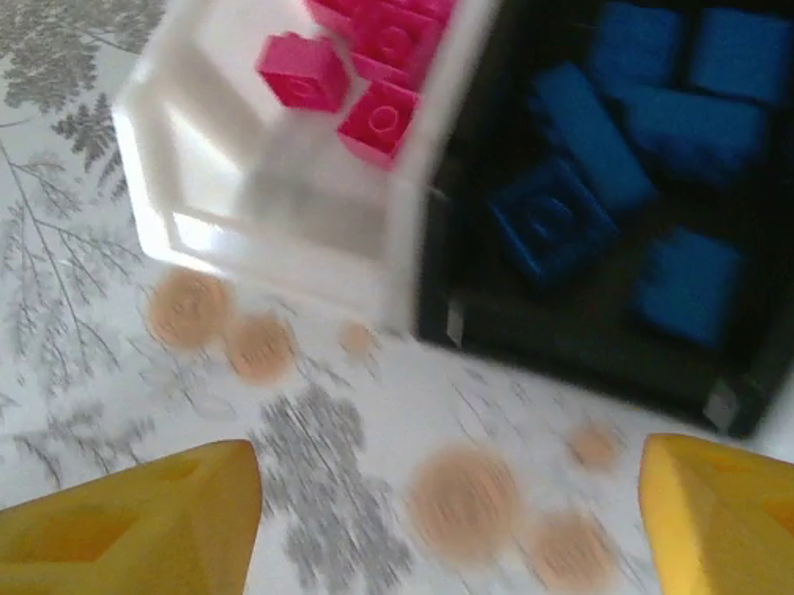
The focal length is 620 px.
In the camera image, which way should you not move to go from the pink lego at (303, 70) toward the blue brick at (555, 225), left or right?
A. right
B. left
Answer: B. left
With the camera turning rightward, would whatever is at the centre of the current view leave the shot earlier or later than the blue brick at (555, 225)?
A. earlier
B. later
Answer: A. earlier
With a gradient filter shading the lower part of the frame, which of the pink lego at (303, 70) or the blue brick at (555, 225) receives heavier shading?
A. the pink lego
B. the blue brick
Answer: B. the blue brick
